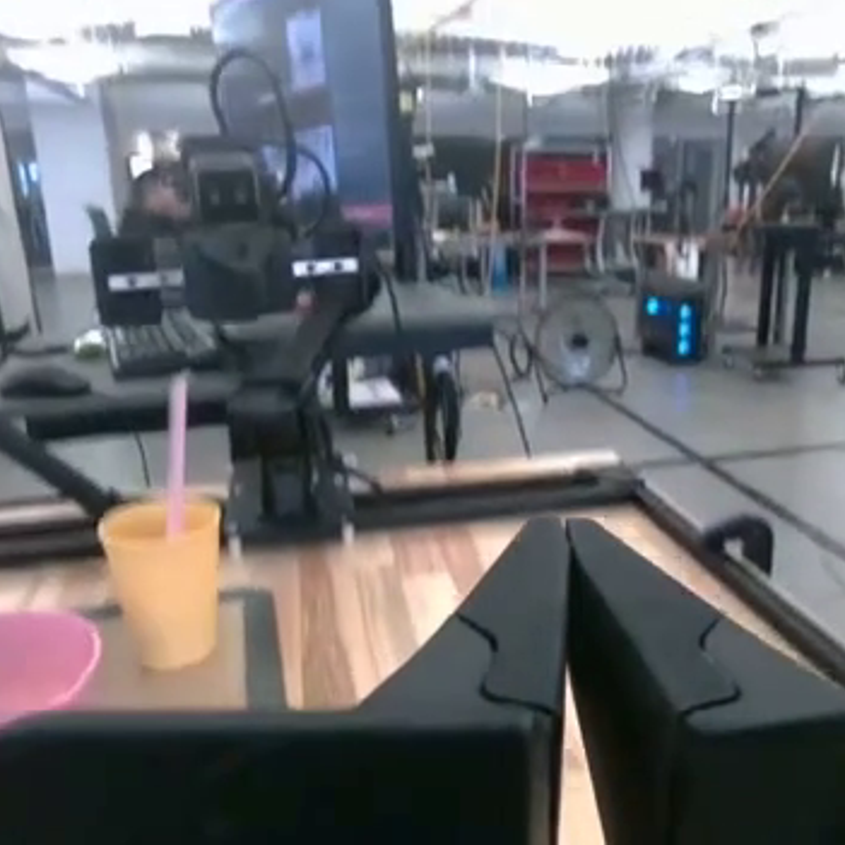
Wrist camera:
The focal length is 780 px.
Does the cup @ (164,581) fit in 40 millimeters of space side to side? No
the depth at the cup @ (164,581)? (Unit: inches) The estimated depth of the cup @ (164,581) from the camera is 20.5 inches.
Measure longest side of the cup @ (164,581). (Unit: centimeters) Based on the photo, the length of the cup @ (164,581) is estimated at 11.7 centimeters.
